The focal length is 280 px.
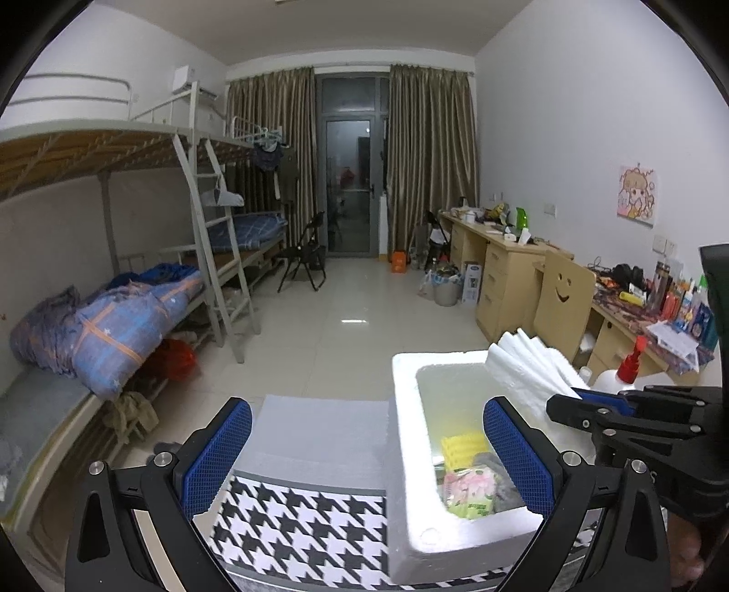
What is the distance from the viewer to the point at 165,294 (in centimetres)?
118.9

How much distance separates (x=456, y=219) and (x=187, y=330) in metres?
2.607

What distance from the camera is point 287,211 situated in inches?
131.33

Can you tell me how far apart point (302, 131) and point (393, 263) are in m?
2.087

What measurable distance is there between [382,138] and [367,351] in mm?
2851

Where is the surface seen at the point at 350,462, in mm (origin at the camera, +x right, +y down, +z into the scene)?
(-20, 180, 313)

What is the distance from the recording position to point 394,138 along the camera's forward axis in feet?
9.784

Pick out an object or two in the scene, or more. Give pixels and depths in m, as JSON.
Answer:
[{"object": "grey cloth", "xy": [503, 482], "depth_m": 0.191}, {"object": "yellow ridged sponge", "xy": [463, 448], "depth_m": 0.234}, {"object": "pink-green packet", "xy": [469, 493], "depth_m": 0.191}]

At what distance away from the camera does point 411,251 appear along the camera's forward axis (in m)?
3.398

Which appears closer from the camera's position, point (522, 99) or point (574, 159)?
point (574, 159)

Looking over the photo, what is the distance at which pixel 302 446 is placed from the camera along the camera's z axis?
0.332 m

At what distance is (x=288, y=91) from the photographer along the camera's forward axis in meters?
2.636

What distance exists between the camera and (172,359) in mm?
1313

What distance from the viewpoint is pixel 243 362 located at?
1.696 m

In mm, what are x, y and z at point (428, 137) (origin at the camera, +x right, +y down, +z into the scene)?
(777, -2278, 2972)

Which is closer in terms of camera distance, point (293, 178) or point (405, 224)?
point (293, 178)

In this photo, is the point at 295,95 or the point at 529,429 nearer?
the point at 529,429

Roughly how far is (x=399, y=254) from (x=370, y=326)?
4.587 feet
